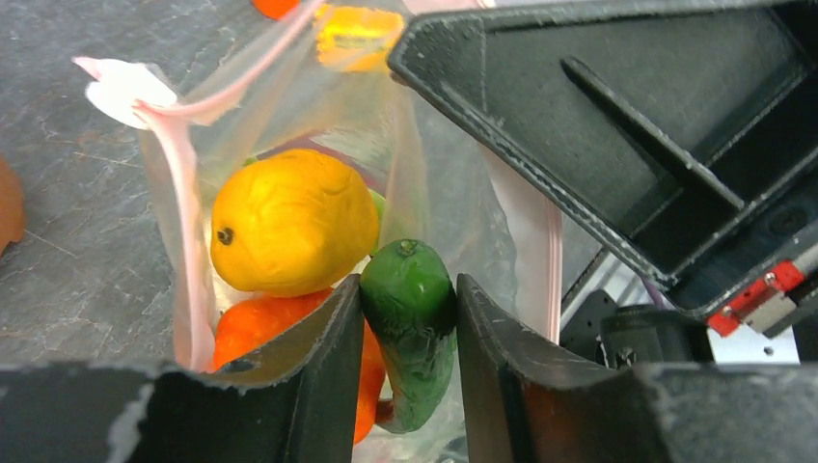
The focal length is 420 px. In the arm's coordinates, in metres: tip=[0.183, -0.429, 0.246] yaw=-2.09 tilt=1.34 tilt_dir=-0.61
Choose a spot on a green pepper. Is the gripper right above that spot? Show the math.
Green pepper: at (410, 289)
Where the gripper would land: (410, 284)
Offset right in the image ~ -0.006 m
Offset up in the image ~ -0.008 m
Image right, in the arm's axes = (cos(yaw), sin(yaw)) = (cos(-2.09), sin(-2.09)) = (-0.496, -0.868)
Image up, in the arm's axes = (-sin(yaw), cos(yaw)) = (0.868, -0.496)
Move = offset right * image right + offset up * image up = -0.006 * (-0.496, -0.868) + (-0.008) * (0.868, -0.496) = (-0.004, 0.009) m
New position = tip + move = (0.183, -0.429) + (-0.004, 0.009) = (0.179, -0.420) m
Distance to move = sqrt((-0.004)**2 + 0.009**2) = 0.010 m
Lined up (within 0.02 m)? 0.010 < 0.02, so yes
